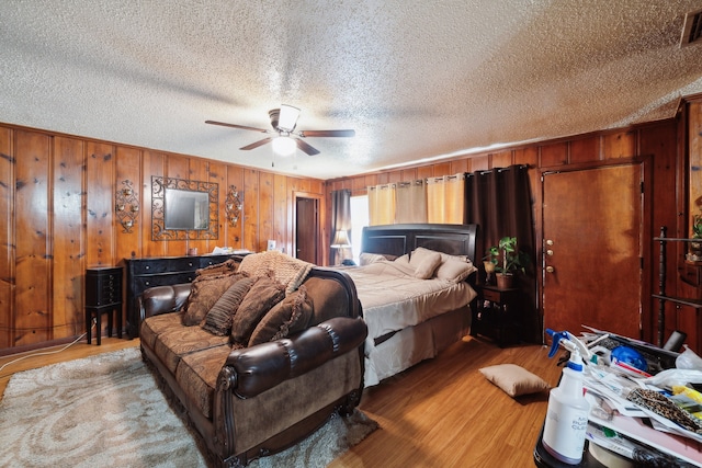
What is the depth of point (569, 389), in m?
0.721
